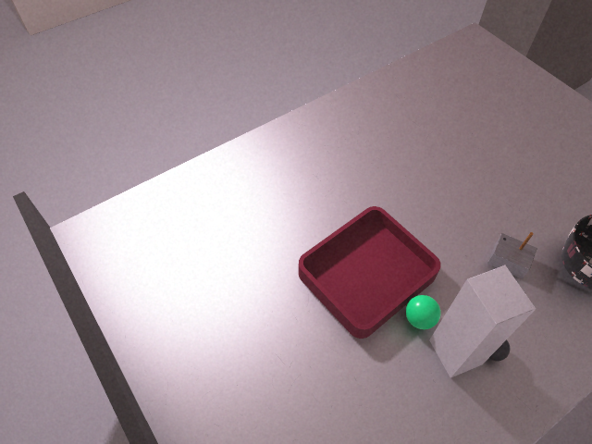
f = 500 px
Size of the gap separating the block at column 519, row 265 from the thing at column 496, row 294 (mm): 146 mm
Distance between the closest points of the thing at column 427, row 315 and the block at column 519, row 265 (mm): 149 mm
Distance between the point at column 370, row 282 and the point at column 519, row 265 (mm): 263 mm
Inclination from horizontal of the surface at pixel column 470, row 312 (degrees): 90°
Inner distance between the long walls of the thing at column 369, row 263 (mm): 160 mm
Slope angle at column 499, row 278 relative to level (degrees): 0°
